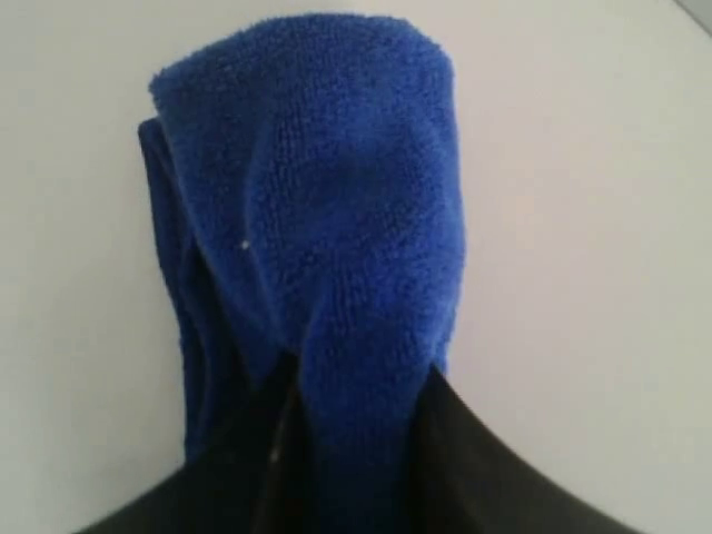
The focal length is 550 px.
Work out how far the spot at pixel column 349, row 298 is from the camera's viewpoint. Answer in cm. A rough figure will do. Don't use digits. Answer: Nine centimetres.
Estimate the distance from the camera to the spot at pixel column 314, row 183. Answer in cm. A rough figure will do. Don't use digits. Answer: Nine centimetres.
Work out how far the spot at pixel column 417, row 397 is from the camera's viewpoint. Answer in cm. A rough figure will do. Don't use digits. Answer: Nine centimetres.
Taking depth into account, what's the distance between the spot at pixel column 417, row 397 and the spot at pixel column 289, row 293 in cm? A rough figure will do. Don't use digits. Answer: Three centimetres.
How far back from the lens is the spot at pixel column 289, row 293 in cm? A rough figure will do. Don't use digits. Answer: Nine centimetres.
